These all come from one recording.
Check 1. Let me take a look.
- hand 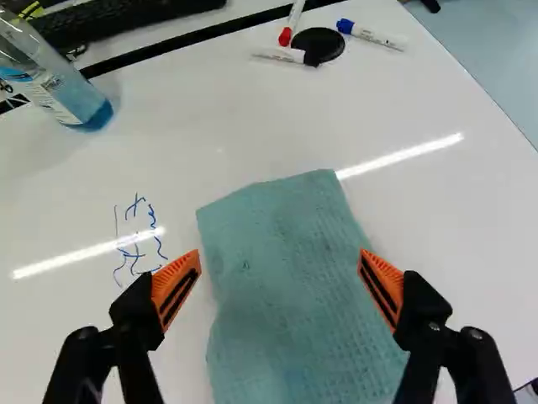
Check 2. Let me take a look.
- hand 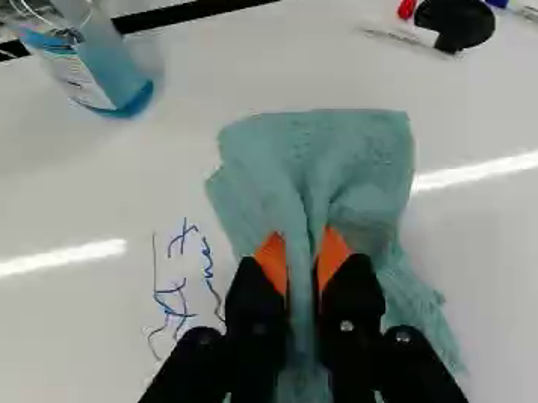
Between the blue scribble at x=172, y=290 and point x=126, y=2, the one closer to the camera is the blue scribble at x=172, y=290.
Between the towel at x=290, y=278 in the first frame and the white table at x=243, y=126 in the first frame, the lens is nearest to the towel.
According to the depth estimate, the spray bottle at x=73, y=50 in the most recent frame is 31.3 centimetres from the camera.
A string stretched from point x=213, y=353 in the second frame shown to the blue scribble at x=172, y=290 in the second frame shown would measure 20.5 centimetres.
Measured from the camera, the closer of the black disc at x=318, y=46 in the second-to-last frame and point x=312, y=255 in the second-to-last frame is point x=312, y=255 in the second-to-last frame.
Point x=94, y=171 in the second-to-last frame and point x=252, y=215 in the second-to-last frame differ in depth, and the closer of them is point x=252, y=215 in the second-to-last frame.
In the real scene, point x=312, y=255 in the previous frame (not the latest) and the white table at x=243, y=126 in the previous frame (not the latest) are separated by 20.8 centimetres, point to point.
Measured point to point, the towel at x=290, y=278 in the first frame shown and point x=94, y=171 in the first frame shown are 31.4 centimetres apart.
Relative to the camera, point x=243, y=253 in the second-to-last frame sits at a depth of 21.1 centimetres.
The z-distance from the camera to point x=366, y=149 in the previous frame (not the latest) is 26.8 centimetres.
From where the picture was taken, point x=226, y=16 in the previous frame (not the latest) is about 37.4 centimetres away.
